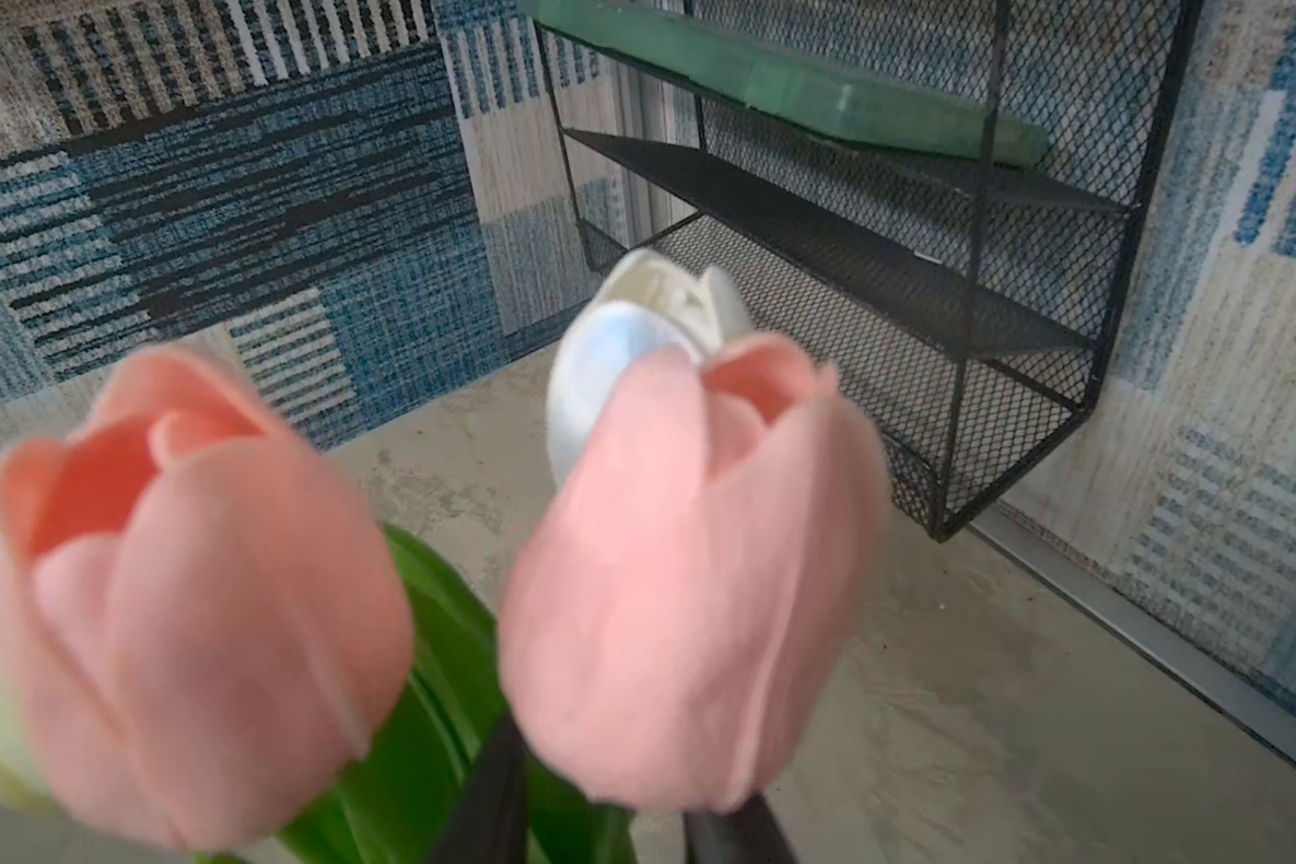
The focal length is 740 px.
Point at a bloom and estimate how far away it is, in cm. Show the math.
Location: (76, 713)
Edges: (0, 455), (305, 805)
Size in pixels = √((305 - 0)² + (805 - 455)²) = 464 px
Physical size ≈ 4.4 cm
Distance from the camera = focal length · physical size / size in pixels = 740 · 4.4 / 464 = 7.0 cm
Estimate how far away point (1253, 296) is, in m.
0.32
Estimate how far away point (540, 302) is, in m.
0.70
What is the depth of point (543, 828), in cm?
10.5
